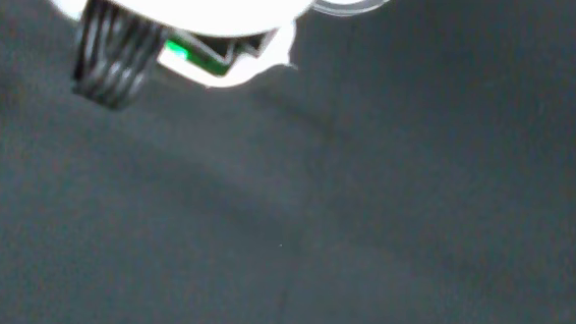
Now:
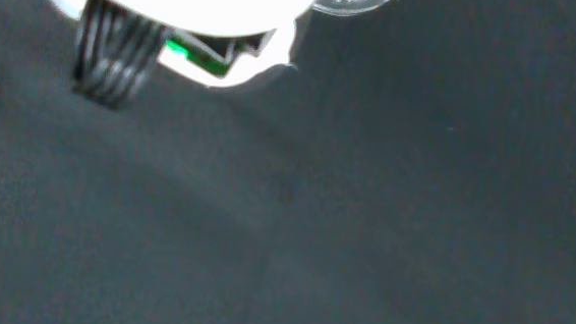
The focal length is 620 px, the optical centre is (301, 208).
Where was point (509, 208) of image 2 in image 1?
[565, 158]
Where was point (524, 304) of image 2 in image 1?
out of view
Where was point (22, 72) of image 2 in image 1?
[36, 75]
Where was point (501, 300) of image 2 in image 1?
[568, 255]
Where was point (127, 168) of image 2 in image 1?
[150, 157]
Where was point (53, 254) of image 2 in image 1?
[84, 248]
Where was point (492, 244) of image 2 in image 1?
[550, 197]
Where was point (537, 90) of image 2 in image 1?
out of view
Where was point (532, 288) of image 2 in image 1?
out of view
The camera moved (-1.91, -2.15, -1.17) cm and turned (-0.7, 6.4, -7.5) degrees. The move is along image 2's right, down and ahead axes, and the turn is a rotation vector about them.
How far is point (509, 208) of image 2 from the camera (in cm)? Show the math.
In image 1: (565, 158)
Lens distortion: small
Without the rotation = (565, 158) rotated by (0.7, -6.4, 7.5) degrees = (491, 182)
Parallax in y = 182 - 208 = -26 px
Pixels from centre = 182 - 208 = -26 px
Depth = (focal length * move down - pixels from centre * move ahead) / parallax = (620 * (-2.15) - (-26) * (-1.17)) / (-26) = (-1333 - 30.42) / (-26) = -1363.42 / (-26) = 52.4 cm
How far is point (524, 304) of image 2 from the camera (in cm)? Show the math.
In image 1: out of view, so can't triangulate
Depth by eye: about 50.9 cm
